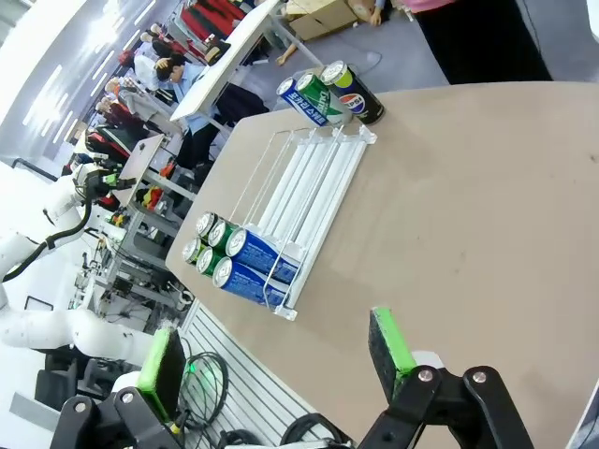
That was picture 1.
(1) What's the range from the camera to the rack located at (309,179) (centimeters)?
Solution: 71.3
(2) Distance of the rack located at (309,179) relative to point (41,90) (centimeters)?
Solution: 485.1
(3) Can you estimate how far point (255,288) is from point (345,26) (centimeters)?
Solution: 330.4
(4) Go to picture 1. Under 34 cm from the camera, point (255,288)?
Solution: No
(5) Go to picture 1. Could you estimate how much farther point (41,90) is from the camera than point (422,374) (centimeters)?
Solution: 331.2
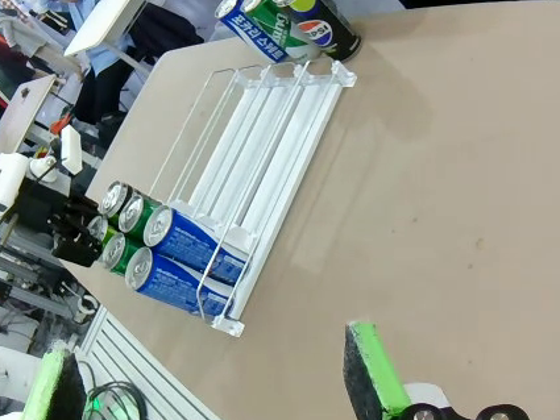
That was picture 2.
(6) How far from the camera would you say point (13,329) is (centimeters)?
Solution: 306.2
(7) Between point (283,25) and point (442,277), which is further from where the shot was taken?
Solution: point (283,25)
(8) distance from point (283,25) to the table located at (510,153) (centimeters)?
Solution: 38.1
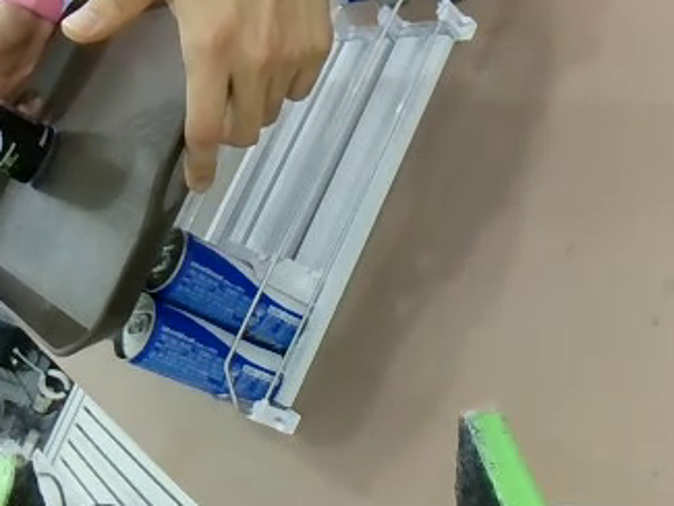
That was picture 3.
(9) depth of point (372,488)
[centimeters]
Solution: 50.6
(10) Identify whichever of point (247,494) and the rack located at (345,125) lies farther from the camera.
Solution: rack located at (345,125)
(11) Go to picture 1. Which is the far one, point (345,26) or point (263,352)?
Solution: point (345,26)
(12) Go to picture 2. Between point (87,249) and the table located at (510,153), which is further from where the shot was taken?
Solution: point (87,249)
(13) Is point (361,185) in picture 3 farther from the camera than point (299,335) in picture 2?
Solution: Yes
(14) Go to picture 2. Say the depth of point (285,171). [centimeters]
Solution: 64.1
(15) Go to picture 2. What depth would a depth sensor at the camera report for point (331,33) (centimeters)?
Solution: 62.0
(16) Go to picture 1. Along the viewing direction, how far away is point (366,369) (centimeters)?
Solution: 44.0
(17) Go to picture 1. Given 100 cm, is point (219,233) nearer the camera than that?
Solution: Yes
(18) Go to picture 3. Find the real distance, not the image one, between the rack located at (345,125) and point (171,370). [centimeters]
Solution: 28.4
